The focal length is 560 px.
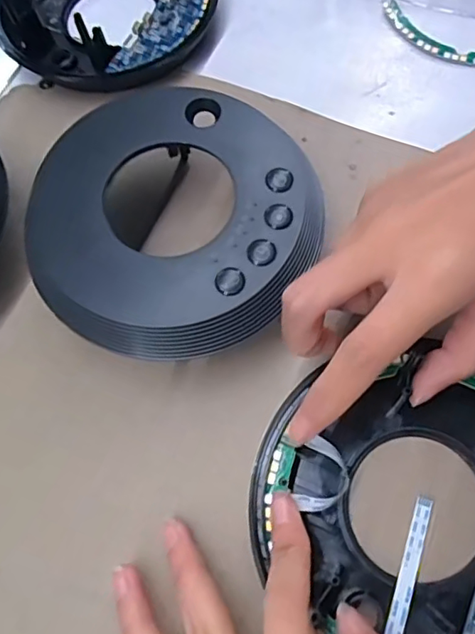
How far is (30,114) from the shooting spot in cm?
32.2

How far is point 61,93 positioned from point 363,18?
0.601ft

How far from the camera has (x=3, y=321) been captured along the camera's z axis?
0.277m

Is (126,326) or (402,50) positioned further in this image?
(402,50)

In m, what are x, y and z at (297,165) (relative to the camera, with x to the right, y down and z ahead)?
(0.027, -0.067, 0.242)

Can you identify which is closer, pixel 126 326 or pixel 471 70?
pixel 126 326

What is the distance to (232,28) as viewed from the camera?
0.332 m

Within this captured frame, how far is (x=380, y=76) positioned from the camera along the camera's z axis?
309mm

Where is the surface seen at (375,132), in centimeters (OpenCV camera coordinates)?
(7.5, -10.1, 29.7)

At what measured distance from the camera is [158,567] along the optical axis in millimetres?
230

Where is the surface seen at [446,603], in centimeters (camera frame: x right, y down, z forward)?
(7.9, 10.8, 21.0)

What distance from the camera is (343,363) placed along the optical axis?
0.196m

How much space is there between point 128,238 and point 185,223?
0.029 meters

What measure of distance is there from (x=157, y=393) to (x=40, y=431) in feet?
0.182

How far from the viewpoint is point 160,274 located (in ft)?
0.745

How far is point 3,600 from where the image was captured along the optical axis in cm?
24.0

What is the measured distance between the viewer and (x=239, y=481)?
245mm

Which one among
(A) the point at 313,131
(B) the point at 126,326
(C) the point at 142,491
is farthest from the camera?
(A) the point at 313,131

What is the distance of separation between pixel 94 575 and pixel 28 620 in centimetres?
3.0

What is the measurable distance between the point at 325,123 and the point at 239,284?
0.425 ft

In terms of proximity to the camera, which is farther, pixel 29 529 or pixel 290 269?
pixel 29 529

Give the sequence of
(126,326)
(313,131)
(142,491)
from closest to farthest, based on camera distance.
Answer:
(126,326) < (142,491) < (313,131)

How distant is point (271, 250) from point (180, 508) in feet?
0.373
